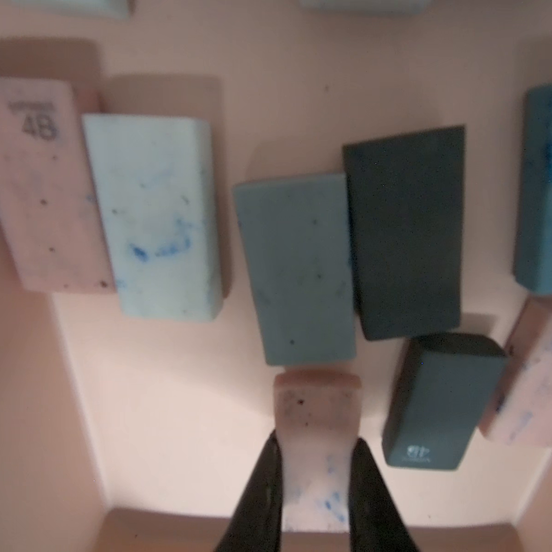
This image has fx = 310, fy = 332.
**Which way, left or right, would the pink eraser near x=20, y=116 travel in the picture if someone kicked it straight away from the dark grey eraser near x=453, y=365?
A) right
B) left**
B)

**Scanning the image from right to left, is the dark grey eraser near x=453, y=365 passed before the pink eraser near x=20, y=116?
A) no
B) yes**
B)

